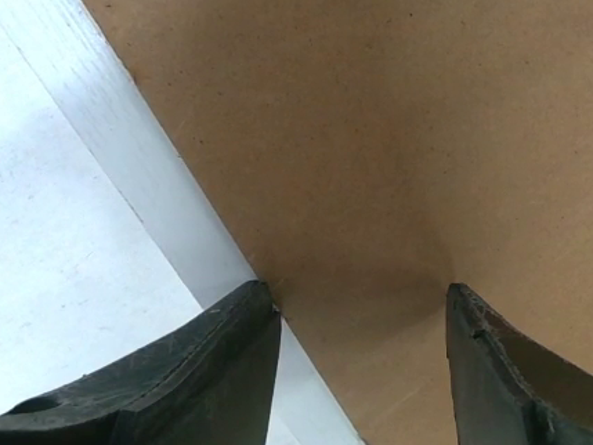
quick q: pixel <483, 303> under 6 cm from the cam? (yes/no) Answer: No.
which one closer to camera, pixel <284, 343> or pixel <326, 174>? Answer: Pixel <326, 174>.
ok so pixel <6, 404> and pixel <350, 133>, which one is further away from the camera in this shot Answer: Pixel <6, 404>.
